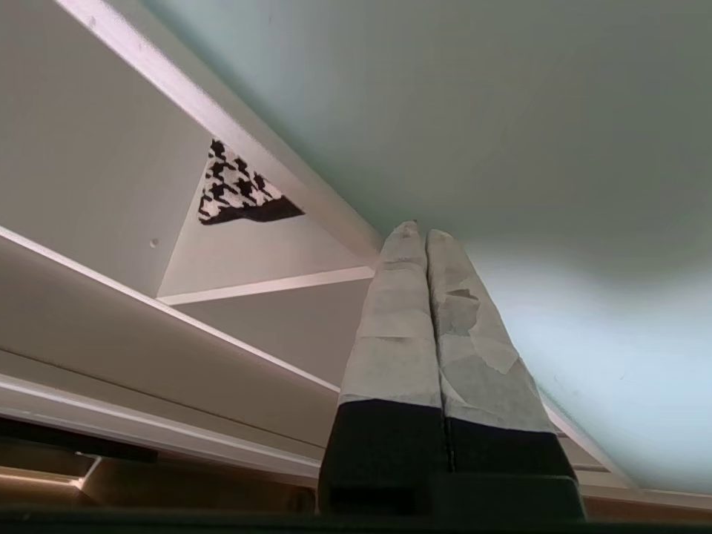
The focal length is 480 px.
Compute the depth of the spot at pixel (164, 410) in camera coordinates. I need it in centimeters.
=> 51.2 centimeters
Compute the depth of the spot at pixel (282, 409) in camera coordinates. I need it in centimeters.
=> 65.2 centimeters
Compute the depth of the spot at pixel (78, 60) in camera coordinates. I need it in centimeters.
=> 46.1 centimeters
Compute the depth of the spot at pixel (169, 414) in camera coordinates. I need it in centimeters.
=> 51.6 centimeters
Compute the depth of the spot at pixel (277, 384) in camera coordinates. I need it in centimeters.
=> 64.5 centimeters
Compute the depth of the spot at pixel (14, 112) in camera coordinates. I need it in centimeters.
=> 41.6 centimeters
